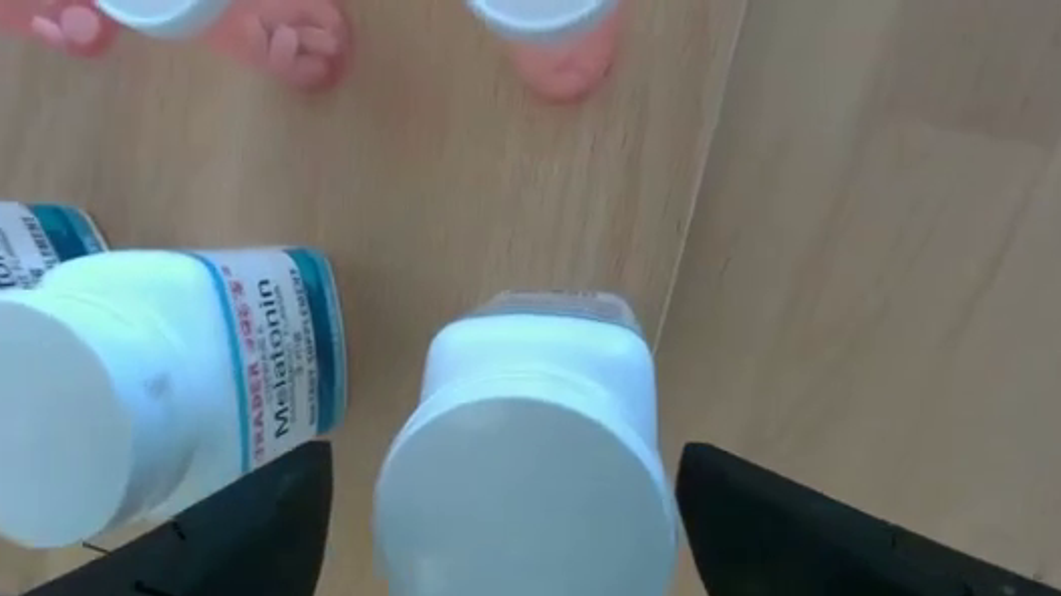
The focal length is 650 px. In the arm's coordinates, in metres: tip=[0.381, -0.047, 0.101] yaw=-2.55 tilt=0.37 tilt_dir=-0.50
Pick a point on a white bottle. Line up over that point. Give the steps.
White bottle: at (121, 383)
Going straight down, the gripper lands at: (502, 481)
Error right in the image ≈ -0.056 m
Error up in the image ≈ 0.017 m
Image right, in the arm's axes = (cos(yaw), sin(yaw)) = (cos(-2.55), sin(-2.55)) = (-0.830, -0.558)
Image up, in the arm's axes = (-sin(yaw), cos(yaw)) = (0.558, -0.830)
Move = error right × image right + error up × image up = -0.056 × (-0.830, -0.558) + 0.017 × (0.558, -0.830) = (0.056, 0.017) m
New position = tip + move = (0.381, -0.047) + (0.056, 0.017) = (0.437, -0.030) m
Distance to move = √(0.056² + 0.017²) = 0.059 m
Lined up already (within 0.02 m)? 0.059 ≥ 0.02, so no
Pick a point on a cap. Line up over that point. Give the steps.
Cap: at (45, 395)
Going straight down, the gripper lands at: (502, 481)
Error right in the image ≈ -0.067 m
Error up in the image ≈ 0.016 m
Image right, in the arm's axes = (cos(yaw), sin(yaw)) = (cos(-2.55), sin(-2.55)) = (-0.830, -0.558)
Image up, in the arm's axes = (-sin(yaw), cos(yaw)) = (0.558, -0.830)
Move = error right × image right + error up × image up = -0.067 × (-0.830, -0.558) + 0.016 × (0.558, -0.830) = (0.065, 0.024) m
New position = tip + move = (0.381, -0.047) + (0.065, 0.024) = (0.446, -0.023) m
Distance to move = √(0.065² + 0.024²) = 0.069 m
Lined up already (within 0.02 m)? 0.069 ≥ 0.02, so no
